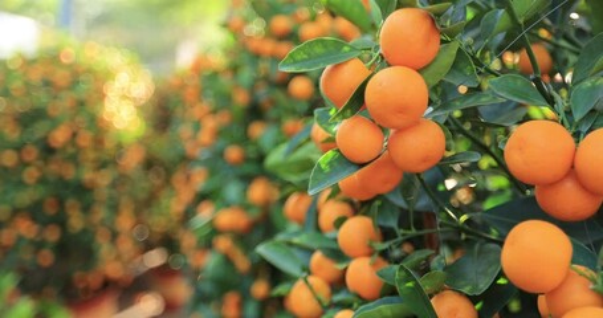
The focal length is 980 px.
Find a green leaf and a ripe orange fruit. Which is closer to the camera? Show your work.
Green leaf: pixel (318, 54), depth ≈ 64.5 cm
Ripe orange fruit: pixel (536, 256), depth ≈ 57.2 cm
Depths: 57.2 < 64.5
Answer: ripe orange fruit
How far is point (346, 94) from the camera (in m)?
0.625
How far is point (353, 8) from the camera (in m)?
0.758
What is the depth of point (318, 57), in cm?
64.4
